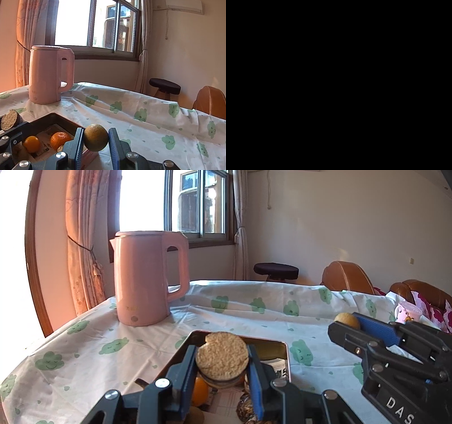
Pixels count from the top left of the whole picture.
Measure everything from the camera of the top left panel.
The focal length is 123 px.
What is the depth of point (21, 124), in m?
0.13
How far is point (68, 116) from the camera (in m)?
0.38
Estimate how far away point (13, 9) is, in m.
0.64
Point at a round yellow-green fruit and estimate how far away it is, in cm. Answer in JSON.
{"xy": [95, 137], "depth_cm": 10.6}
